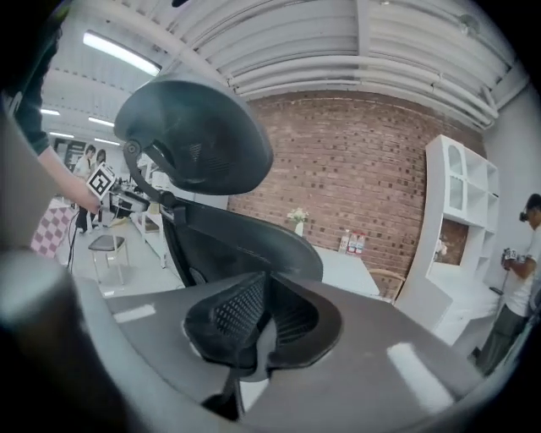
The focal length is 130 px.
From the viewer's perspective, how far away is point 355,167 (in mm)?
1052

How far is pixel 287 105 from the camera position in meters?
1.326

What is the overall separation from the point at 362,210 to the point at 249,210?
1210 mm

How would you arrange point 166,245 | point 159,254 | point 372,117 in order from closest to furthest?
point 372,117, point 166,245, point 159,254

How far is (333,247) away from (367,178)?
737 millimetres

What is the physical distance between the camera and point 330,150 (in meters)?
1.148

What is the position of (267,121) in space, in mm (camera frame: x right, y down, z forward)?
(-23, -1158, 1443)

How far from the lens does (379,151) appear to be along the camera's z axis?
938 millimetres

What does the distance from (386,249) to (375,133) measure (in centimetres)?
113.9

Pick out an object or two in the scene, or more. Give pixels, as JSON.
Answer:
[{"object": "chair", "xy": [227, 245]}]

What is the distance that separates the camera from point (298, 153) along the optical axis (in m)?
1.285

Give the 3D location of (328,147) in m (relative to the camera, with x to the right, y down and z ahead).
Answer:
(0.600, -0.650, 1.153)

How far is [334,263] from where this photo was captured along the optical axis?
33.43 inches

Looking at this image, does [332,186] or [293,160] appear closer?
[332,186]

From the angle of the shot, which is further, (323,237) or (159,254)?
(159,254)

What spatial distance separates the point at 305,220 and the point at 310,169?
521 mm

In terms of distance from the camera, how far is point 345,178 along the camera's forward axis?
43.14 inches

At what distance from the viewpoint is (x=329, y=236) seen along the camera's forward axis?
3.812ft
